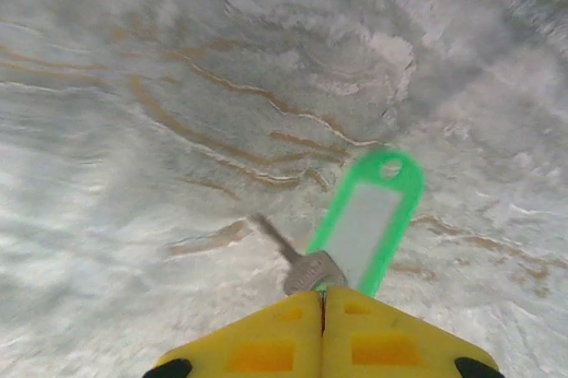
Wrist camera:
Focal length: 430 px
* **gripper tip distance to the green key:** 4 centimetres.
